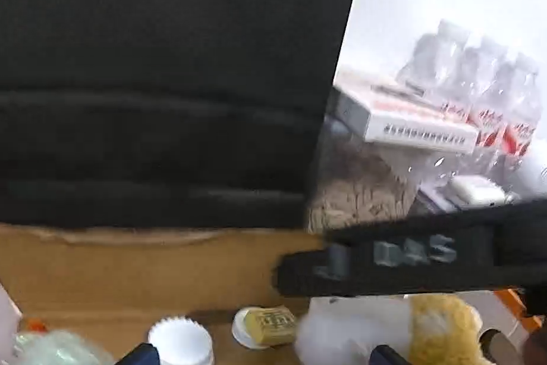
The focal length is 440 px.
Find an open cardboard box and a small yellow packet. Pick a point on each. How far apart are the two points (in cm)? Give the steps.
Open cardboard box: pixel (147, 259), depth ≈ 25.0 cm
Small yellow packet: pixel (273, 323), depth ≈ 27.5 cm
Offset across the image ≈ 8.4 cm
Depth offset = 27.5 - 25.0 = 2.5 cm
Distance = sqrt(offset across the image^2 + depth offset^2) = sqrt(8.4^2 + 2.5^2) = 8.8 cm
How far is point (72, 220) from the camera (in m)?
0.297
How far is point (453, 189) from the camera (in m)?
0.387
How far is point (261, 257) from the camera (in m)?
0.274
